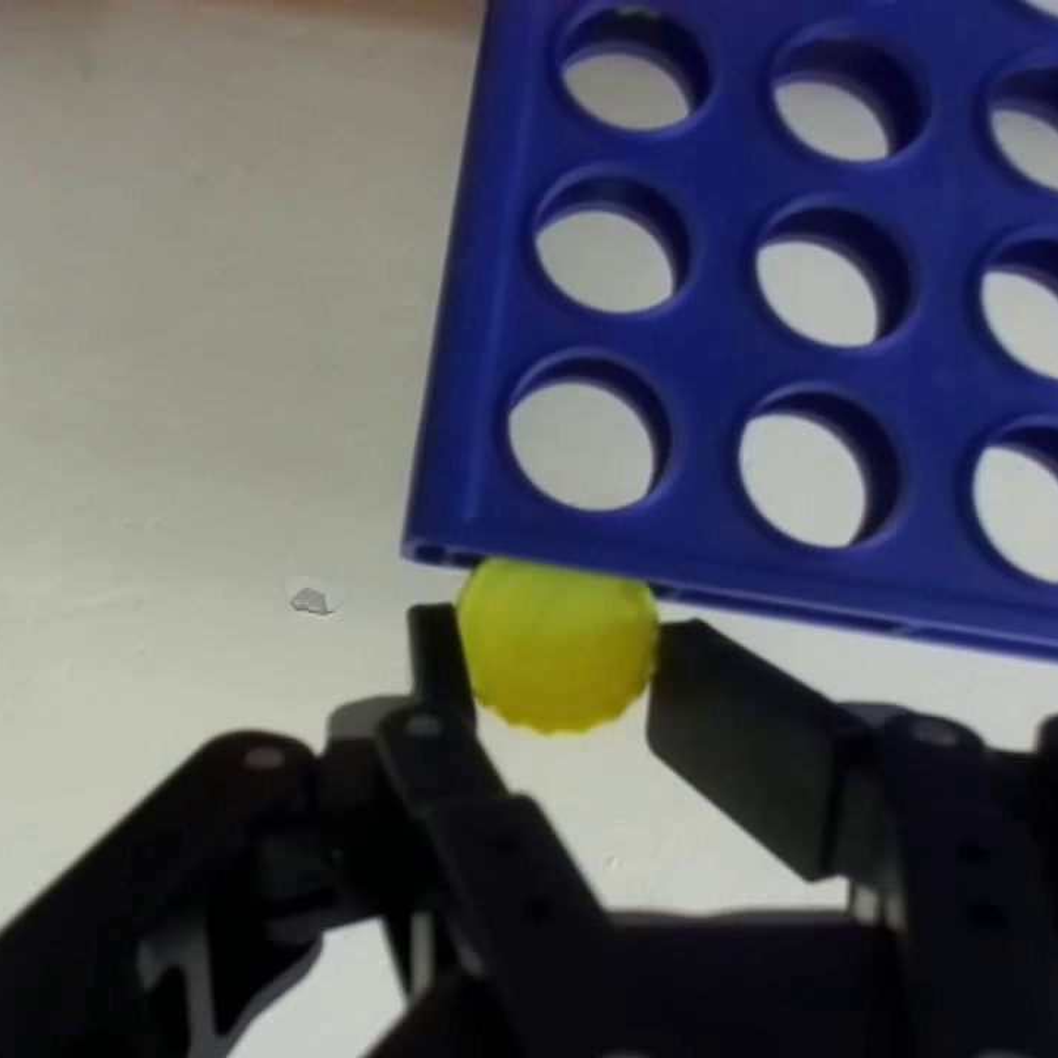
the blue upright grid rack at (719, 351) z distance from camera - 17 centimeters
the yellow disc at (556, 631) width (real) - 3 centimeters
the blue upright grid rack at (719, 351) to the yellow disc at (556, 631) dist - 5 centimeters
